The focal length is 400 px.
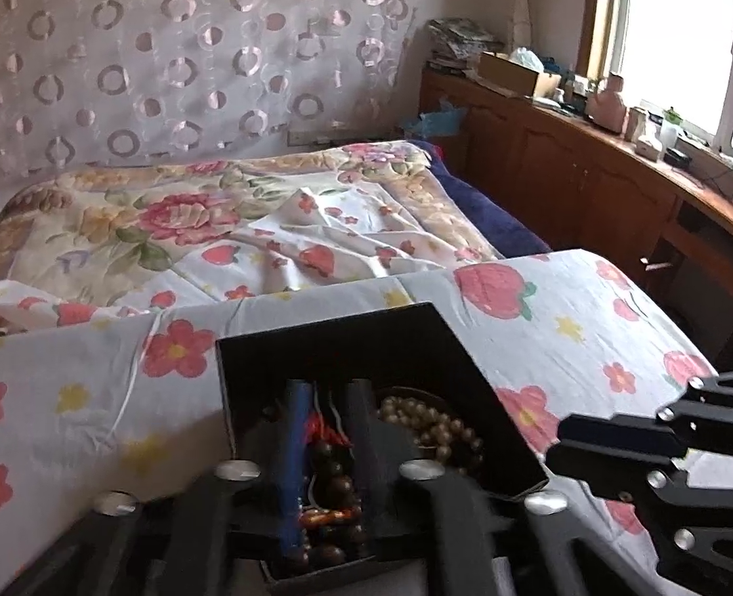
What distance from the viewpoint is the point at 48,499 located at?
0.156m

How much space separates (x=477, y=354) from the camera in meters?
0.291

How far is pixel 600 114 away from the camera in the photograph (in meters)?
1.352

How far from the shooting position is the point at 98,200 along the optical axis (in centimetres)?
90.2

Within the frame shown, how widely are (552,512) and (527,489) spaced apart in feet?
0.384

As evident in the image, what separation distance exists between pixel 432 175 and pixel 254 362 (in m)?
1.095

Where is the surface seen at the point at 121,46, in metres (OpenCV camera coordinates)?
(-1.048, -1.113, 1.276)

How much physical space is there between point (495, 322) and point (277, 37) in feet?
6.013

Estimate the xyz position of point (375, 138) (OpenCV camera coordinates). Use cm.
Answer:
(6.1, -85.5, 206.0)

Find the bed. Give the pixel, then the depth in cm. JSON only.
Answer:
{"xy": [225, 226], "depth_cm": 89.2}

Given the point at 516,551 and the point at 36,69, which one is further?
the point at 36,69

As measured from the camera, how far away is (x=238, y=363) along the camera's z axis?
8.07 inches

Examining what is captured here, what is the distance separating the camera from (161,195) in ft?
3.246

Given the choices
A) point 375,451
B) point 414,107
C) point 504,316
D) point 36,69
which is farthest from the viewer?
point 414,107

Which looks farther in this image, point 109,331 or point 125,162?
point 125,162

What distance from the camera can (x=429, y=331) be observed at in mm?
238

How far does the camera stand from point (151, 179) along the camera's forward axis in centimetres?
105.5

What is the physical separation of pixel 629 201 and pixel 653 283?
0.383 m
